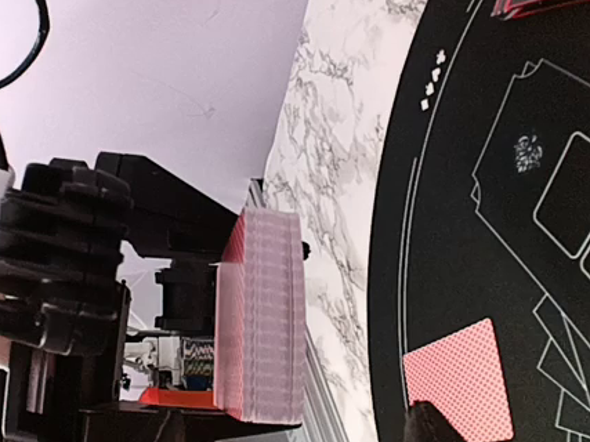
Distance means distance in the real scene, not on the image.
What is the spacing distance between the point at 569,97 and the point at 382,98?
18.4 cm

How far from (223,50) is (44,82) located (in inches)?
9.90

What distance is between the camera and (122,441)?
0.438 feet

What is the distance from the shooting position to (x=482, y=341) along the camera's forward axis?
22.8 cm

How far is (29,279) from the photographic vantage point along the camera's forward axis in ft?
0.24

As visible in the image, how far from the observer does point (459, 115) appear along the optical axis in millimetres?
256

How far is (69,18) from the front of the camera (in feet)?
1.71

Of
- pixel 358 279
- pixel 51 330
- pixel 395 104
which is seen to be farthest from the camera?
pixel 358 279

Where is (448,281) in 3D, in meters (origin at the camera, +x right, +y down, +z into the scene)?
(0.087, 0.035, 0.261)

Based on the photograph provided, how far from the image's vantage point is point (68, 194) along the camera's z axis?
7.8 cm

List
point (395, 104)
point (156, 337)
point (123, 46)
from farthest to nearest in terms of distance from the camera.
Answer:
point (156, 337)
point (123, 46)
point (395, 104)

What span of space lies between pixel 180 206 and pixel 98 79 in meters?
0.51

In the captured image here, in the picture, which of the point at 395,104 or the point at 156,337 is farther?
the point at 156,337

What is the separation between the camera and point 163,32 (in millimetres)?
561

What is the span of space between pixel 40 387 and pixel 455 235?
217 mm

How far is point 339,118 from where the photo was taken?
0.43 meters

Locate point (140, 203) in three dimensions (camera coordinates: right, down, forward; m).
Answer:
(-0.054, -0.006, 0.159)

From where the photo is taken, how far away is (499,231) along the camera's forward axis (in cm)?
22.4

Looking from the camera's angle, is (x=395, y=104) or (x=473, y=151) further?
(x=395, y=104)

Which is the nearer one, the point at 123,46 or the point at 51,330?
the point at 51,330

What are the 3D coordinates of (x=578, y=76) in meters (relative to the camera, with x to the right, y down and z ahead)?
(0.123, -0.061, 0.175)

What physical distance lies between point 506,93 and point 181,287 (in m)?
0.38

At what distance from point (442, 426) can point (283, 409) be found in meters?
0.05
